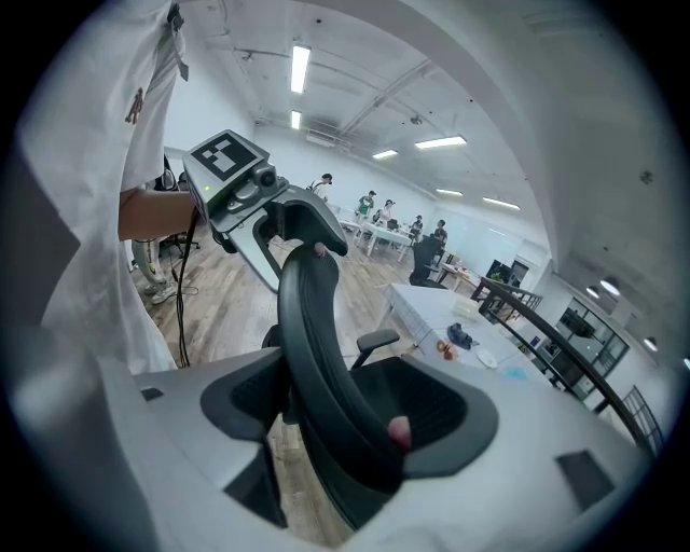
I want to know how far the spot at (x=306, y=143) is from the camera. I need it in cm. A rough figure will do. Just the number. 428
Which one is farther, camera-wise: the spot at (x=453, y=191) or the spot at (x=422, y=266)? spot at (x=453, y=191)
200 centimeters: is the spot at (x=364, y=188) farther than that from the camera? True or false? True
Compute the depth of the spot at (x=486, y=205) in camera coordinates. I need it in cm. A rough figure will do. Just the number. 429
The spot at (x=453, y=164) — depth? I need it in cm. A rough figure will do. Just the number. 402
